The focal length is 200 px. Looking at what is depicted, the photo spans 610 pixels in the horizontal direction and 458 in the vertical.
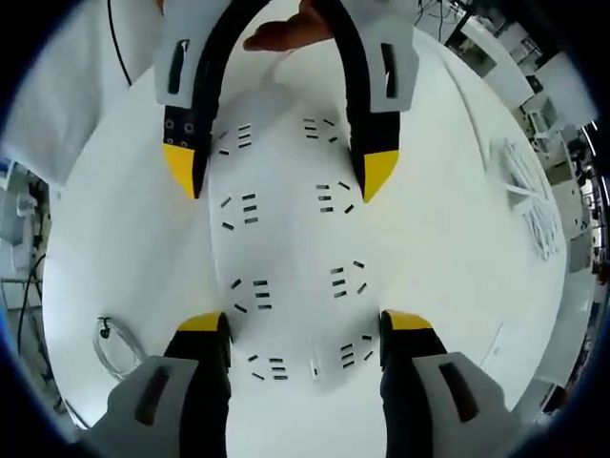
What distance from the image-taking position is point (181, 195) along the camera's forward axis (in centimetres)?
12.6

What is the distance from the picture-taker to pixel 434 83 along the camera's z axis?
0.559ft

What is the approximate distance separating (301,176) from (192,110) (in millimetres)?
70

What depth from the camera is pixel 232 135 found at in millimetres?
115

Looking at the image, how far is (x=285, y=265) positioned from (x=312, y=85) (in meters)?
0.152

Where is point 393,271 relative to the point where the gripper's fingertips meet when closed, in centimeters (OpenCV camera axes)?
(5.3, -2.4, 0.6)

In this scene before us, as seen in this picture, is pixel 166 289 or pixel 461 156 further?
pixel 461 156

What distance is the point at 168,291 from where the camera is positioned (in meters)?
0.117

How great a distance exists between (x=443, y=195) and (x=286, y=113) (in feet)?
0.481

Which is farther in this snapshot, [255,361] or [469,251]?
[469,251]

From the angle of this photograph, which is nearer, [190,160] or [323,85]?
[190,160]

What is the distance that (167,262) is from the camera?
0.391 feet

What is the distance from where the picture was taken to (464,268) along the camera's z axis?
140mm

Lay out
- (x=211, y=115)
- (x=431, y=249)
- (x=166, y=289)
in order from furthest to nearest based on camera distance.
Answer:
1. (x=431, y=249)
2. (x=166, y=289)
3. (x=211, y=115)

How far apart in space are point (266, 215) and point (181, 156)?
5.8 centimetres

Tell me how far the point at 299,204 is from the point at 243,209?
0.031 metres

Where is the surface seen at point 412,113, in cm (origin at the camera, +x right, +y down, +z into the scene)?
(10.7, -11.5, 15.6)

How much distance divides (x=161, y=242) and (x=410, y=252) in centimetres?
18.6

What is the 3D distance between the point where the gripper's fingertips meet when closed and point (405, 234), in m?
0.083

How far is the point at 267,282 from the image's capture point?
0.100 metres

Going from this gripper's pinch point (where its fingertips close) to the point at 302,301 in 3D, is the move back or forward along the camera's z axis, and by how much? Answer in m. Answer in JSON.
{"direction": "back", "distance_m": 0.028}

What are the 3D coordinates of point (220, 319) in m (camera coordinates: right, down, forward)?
(-0.043, 0.047, 0.090)

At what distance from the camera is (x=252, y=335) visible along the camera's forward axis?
0.316ft

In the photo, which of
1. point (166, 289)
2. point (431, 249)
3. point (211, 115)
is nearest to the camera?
point (211, 115)

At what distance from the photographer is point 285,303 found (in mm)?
99

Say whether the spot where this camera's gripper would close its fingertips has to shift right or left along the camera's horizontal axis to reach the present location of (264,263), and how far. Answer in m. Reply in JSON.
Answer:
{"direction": "left", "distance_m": 0.032}

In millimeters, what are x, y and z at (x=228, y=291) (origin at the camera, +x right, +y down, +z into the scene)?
(-42, 35, 102)
